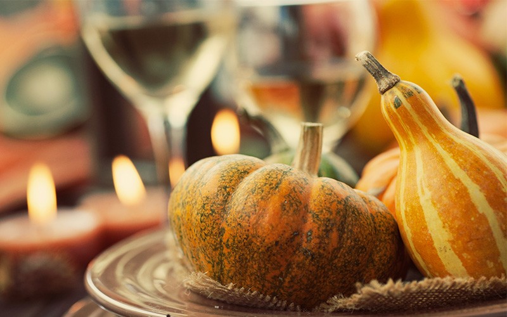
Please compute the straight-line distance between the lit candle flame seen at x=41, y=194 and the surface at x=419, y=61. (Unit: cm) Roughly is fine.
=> about 31 cm
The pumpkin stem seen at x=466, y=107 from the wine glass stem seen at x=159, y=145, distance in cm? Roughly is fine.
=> about 31 cm
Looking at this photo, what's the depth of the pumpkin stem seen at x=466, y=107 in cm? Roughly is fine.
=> about 50 cm
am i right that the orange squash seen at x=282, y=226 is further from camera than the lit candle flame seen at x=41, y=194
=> no
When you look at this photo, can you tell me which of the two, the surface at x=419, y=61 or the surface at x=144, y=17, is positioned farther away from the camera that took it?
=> the surface at x=419, y=61
